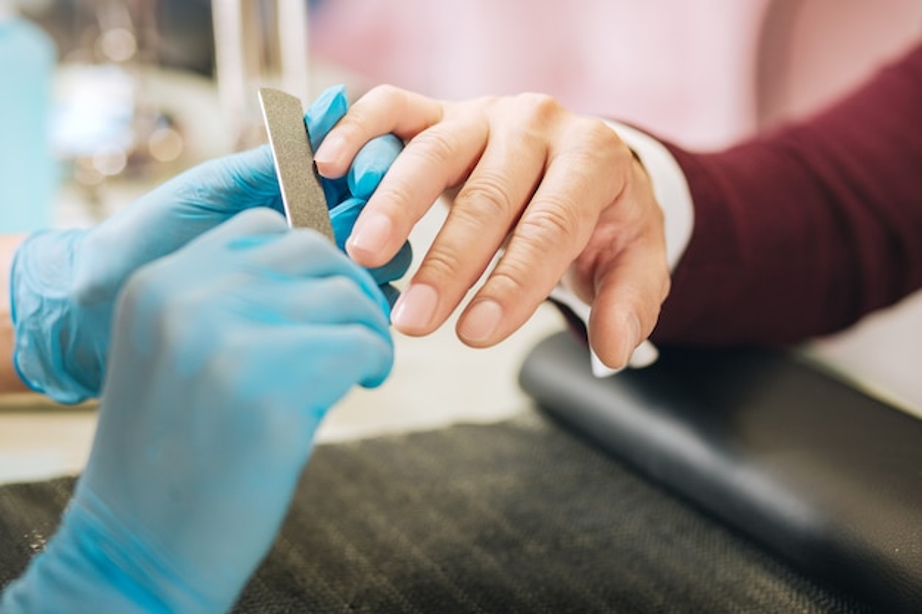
- What is the direct line distance between the nail file at (295, 162) and the blue nitrile glove at (137, 239)? Roughly is fine.
- 8 centimetres
- How far away from the viewer does the nail file at (295, 162) sit? Roughly is fine.
- 51 centimetres
